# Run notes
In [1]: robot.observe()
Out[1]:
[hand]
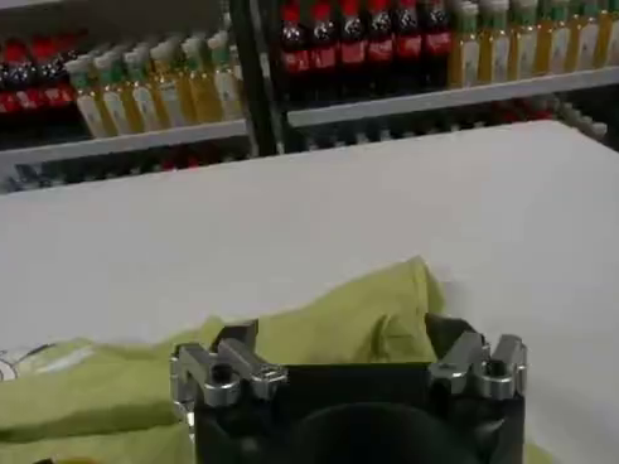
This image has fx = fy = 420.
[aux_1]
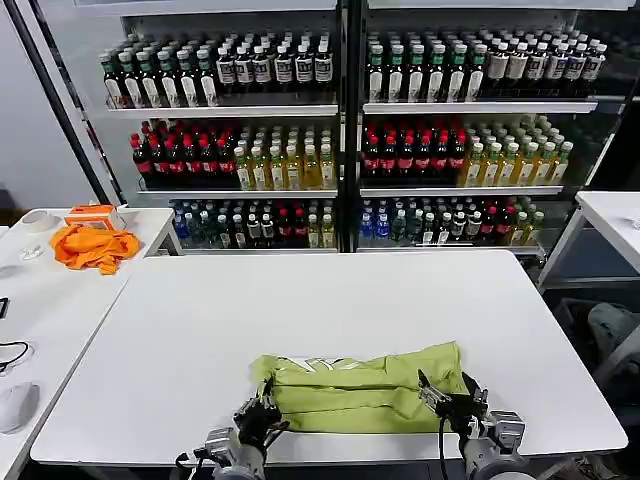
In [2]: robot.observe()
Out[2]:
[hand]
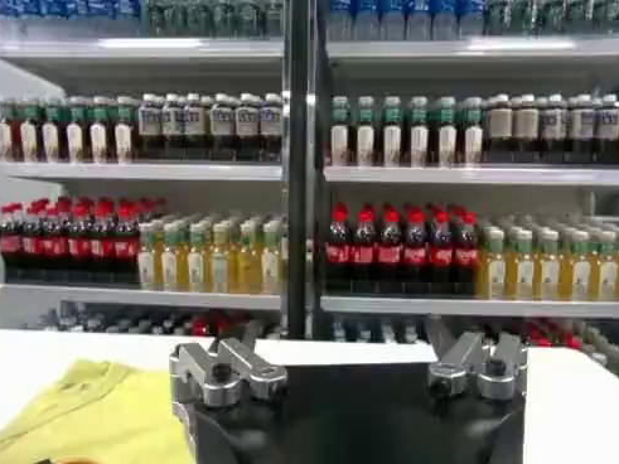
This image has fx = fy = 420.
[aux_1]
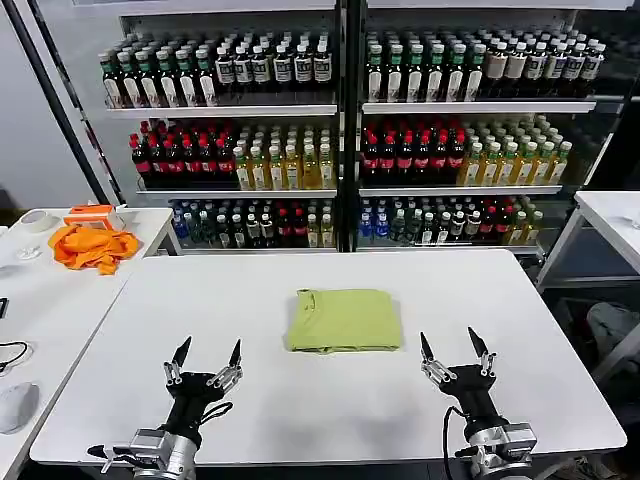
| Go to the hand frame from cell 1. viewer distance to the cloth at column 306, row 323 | 29.8 centimeters |
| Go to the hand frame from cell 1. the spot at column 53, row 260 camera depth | 46.7 centimeters |
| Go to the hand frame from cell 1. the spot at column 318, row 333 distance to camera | 28.7 centimeters |
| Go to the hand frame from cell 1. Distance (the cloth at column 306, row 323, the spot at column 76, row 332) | 19.9 centimeters |
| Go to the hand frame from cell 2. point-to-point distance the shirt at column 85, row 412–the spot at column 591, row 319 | 139.4 centimeters |
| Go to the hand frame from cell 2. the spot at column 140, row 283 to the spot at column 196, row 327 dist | 20.6 centimeters |
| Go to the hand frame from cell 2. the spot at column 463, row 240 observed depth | 112.3 centimeters |
